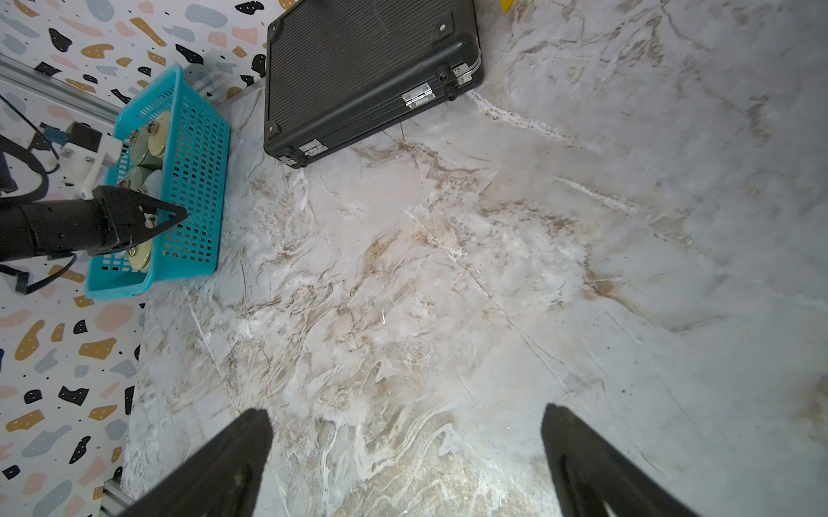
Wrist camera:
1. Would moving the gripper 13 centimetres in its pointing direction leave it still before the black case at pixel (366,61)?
Yes
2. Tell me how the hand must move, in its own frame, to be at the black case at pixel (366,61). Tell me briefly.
Move 50 millimetres left, 126 millimetres up and 322 millimetres forward.
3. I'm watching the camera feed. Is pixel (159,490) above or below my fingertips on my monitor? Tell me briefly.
Pixel (159,490) appears below the fingertips in the image.
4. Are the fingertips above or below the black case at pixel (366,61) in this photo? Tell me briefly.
In the photo, the fingertips are below the black case at pixel (366,61).
